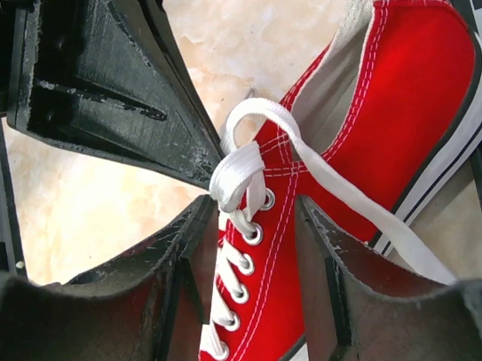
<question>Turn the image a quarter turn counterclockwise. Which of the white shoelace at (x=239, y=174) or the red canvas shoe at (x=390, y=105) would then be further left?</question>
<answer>The red canvas shoe</answer>
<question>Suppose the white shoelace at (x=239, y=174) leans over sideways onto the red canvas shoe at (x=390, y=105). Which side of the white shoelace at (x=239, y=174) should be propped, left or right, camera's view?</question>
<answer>Right</answer>
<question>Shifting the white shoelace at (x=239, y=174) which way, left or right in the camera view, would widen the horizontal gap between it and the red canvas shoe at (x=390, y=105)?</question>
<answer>Left</answer>
